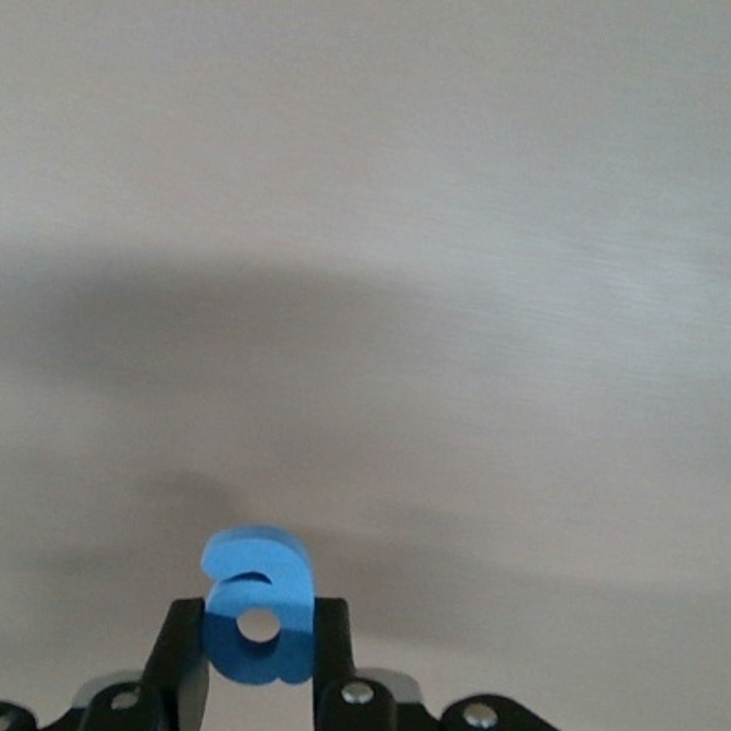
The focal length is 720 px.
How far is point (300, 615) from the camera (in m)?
0.14
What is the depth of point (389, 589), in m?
0.20
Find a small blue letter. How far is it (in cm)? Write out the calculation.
Pixel: (258, 606)
Opposite edges: (259, 526), (259, 685)
Size in the image = 685 - 526 = 159 px
Real size ≈ 3.2 cm
Distance from the camera = focal length × real size / size in the image = 720 × 3.2 / 159 = 14.5 cm
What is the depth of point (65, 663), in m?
0.22
